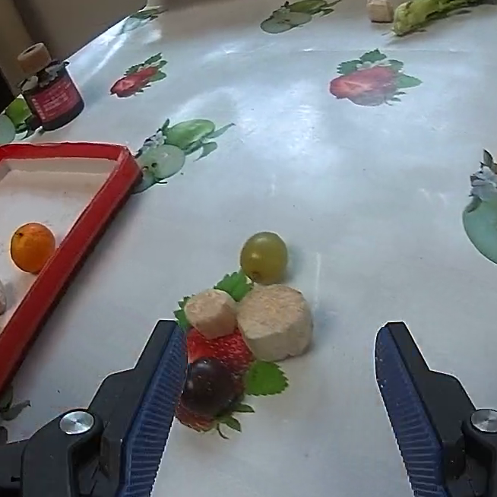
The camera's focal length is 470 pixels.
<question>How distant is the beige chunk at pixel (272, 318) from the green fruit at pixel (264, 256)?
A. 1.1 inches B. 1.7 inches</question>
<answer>B. 1.7 inches</answer>
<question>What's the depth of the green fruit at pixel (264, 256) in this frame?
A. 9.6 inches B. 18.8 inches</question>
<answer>A. 9.6 inches</answer>
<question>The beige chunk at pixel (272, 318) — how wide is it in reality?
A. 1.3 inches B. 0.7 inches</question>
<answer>A. 1.3 inches</answer>
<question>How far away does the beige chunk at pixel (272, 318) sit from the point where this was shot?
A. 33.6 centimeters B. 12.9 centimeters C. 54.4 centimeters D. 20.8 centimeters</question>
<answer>D. 20.8 centimeters</answer>
